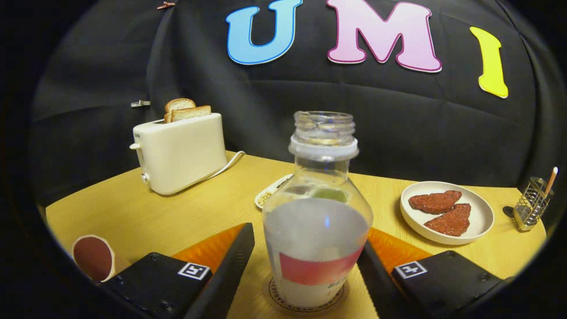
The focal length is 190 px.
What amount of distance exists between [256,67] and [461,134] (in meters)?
0.715

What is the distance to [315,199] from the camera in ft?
0.287

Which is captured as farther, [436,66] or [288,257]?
[436,66]

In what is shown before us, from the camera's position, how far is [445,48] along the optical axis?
0.968 ft

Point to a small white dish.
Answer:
(272, 190)

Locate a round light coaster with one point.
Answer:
(306, 309)

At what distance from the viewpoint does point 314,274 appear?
87mm

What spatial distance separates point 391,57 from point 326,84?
0.726 feet

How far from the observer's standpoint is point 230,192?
0.385 metres

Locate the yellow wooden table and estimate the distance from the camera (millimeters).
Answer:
(161,211), 310 millimeters

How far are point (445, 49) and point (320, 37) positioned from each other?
401 mm

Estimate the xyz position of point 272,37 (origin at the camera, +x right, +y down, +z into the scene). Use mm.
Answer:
(-52, -466, 506)

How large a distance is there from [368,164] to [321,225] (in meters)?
0.507

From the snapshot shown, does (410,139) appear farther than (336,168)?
Yes

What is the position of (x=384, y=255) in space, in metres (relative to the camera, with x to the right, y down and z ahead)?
(0.058, 0.068, 0.088)

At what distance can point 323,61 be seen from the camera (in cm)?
47.5

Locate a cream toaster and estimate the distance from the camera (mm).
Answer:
[180, 152], 364 mm

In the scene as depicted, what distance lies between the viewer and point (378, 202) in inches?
11.75

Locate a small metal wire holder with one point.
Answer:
(531, 203)

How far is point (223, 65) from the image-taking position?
62.0cm

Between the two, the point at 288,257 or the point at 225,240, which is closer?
the point at 288,257

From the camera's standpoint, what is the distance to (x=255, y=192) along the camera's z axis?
380 millimetres

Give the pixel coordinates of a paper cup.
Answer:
(93,258)
